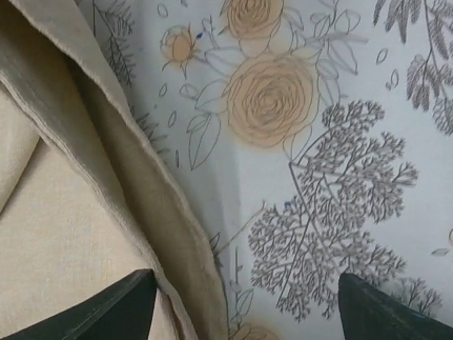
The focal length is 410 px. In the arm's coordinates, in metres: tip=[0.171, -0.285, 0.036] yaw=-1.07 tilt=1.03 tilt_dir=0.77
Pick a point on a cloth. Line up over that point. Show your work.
Cloth: at (50, 198)
Going straight down, the gripper lands at: (263, 280)
Error right in the image ≈ -0.120 m
Error up in the image ≈ 0.041 m
Image right, in the arm's axes = (cos(yaw), sin(yaw)) = (cos(-1.07), sin(-1.07)) = (0.480, -0.877)
Image up, in the arm's axes = (-sin(yaw), cos(yaw)) = (0.877, 0.480)
Move = error right × image right + error up × image up = -0.120 × (0.480, -0.877) + 0.041 × (0.877, 0.480) = (-0.022, 0.125) m
New position = tip + move = (0.171, -0.285) + (-0.022, 0.125) = (0.149, -0.160) m
Length of the move = √((-0.022)² + 0.125²) = 0.127 m
Lined up before moving (within 0.02 m)? 0.127 ≥ 0.02, so no
